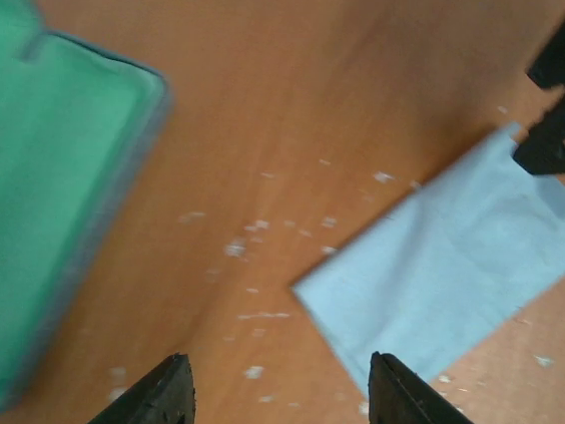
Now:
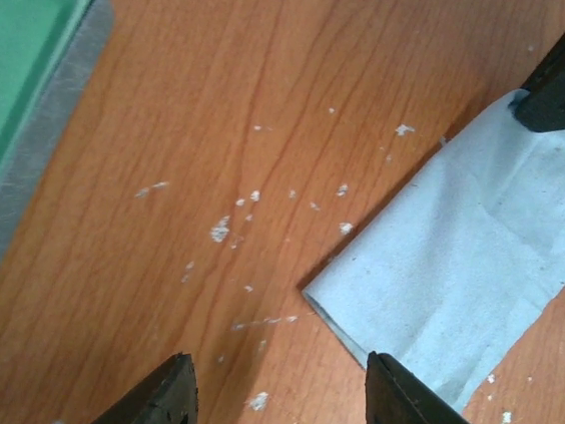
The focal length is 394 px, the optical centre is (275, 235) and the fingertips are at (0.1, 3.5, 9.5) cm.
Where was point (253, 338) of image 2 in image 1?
[253, 326]
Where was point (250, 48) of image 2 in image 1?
[268, 117]
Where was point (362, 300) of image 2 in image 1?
[339, 301]
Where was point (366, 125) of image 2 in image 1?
[352, 174]
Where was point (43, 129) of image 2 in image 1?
[123, 176]
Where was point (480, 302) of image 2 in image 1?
[437, 314]
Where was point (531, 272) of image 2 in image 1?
[488, 295]
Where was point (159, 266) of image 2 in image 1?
[190, 271]
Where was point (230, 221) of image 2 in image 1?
[242, 241]
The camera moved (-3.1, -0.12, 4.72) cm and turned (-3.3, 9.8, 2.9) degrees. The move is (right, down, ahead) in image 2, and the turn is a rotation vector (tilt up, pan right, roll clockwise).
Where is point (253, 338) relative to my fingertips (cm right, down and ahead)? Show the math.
In image 1: (253, 326)
Lens distortion: small
Without the rotation = (253, 326) rotated by (3.3, -9.8, -2.9) degrees = (189, 307)
Parallax in x = 189 - 253 = -64 px
Pixels from centre = 189 - 275 = -86 px
Depth = (focal length * move right - pixels from centre * move ahead) / parallax = (394 * (-3.1) - (-86) * 4.72) / (-64) = (-1221.4 - (-405.92)) / (-64) = -815.48 / (-64) = 12.7 cm
Right of the camera = (x - centre x) * depth / focal length = (253 - 275) * 12.7 / 394 = -0.7 cm
Down from the camera = (y - centre y) * depth / focal length = (338 - 235) * 12.7 / 394 = 3.3 cm
From the fingertips = (right, down, depth) - fingertips = (-0.7, 3.3, 12.7) - (0.1, 3.5, 9.5) = (-0.8, -0.2, 3.2) cm
Would closing now pinch that exact spot? no
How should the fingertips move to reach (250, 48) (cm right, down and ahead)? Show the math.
In image 1: (268, 117)
Lens distortion: small
Without the rotation = (268, 117) rotated by (3.3, -9.8, -2.9) degrees = (192, 91)
Parallax in x = 192 - 250 = -58 px
Pixels from centre = 192 - 275 = -83 px
Depth = (focal length * move right - pixels from centre * move ahead) / parallax = (394 * (-3.1) - (-83) * 4.72) / (-58) = (-1221.4 - (-391.76)) / (-58) = -829.64 / (-58) = 14.3 cm
Right of the camera = (x - centre x) * depth / focal length = (250 - 275) * 14.3 / 394 = -0.9 cm
Down from the camera = (y - centre y) * depth / focal length = (48 - 235) * 14.3 / 394 = -6.8 cm
From the fingertips = (right, down, depth) - fingertips = (-0.9, -6.8, 14.3) - (0.1, 3.5, 9.5) = (-1.0, -10.3, 4.8) cm
Would closing now pinch that exact spot? no
